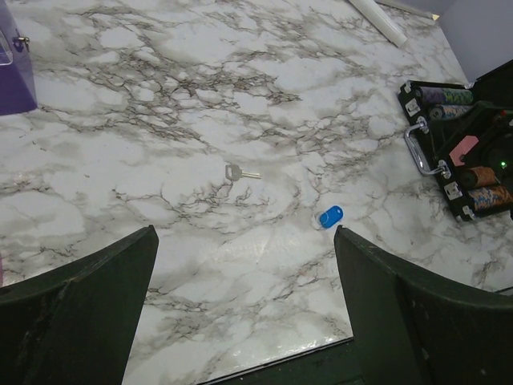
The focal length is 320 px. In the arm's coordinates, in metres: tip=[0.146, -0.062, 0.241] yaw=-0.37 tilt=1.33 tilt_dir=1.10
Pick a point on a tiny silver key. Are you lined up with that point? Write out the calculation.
Tiny silver key: at (241, 172)
Going straight down, the gripper lands at: (173, 296)
Gap right in the picture ≈ 0.073 m
Gap up in the picture ≈ 0.169 m
Picture right, in the arm's axes = (cos(yaw), sin(yaw)) = (cos(-0.37), sin(-0.37)) = (0.932, -0.362)
Picture up, in the arm's axes = (-sin(yaw), cos(yaw)) = (0.362, 0.932)
Move = gap right · picture right + gap up · picture up = 0.073 · (0.932, -0.362) + 0.169 · (0.362, 0.932) = (0.129, 0.131) m
New position = tip + move = (0.146, -0.062) + (0.129, 0.131) = (0.275, 0.069) m
Length of the move = √(0.129² + 0.131²) = 0.184 m
Lined up (within 0.02 m)? 0.184 ≥ 0.02, so no
